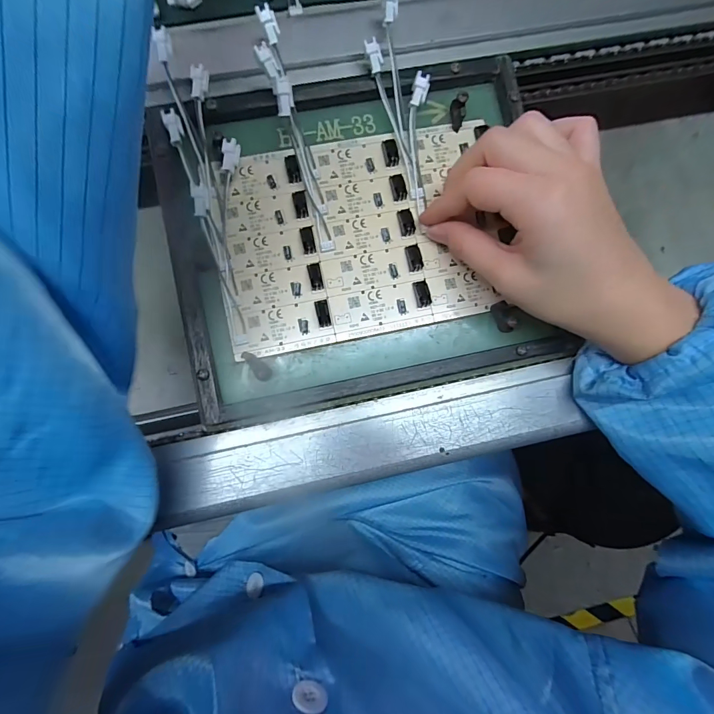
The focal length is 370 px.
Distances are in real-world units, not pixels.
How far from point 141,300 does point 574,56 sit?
0.383 metres

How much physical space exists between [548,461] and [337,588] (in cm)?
47.9

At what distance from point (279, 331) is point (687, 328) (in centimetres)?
22.3

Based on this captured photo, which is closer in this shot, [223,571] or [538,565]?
[223,571]

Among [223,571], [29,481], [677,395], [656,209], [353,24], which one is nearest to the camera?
[29,481]

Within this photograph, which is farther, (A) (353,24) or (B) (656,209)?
(B) (656,209)

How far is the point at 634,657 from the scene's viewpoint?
0.215 metres

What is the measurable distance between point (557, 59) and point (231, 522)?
499mm

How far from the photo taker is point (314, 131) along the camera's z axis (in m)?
0.251

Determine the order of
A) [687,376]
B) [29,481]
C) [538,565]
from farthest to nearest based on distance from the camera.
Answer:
[538,565], [687,376], [29,481]

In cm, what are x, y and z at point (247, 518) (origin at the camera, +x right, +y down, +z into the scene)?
(-12.2, 18.0, 40.8)

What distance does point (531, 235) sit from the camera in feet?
0.632

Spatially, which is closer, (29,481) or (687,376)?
(29,481)

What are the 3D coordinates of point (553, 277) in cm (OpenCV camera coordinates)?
(10.1, -4.1, 19.7)

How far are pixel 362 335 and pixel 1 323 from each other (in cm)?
17.4

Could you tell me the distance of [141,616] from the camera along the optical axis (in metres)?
0.414

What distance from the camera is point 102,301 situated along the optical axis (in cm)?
12.7

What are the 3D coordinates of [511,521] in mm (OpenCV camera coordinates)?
(188, 201, 456)

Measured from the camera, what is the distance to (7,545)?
116mm

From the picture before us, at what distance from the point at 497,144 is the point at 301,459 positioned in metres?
0.206

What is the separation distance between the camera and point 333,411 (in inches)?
9.14

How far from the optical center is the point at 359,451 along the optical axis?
0.226 m

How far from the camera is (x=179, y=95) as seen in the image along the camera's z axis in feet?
0.771
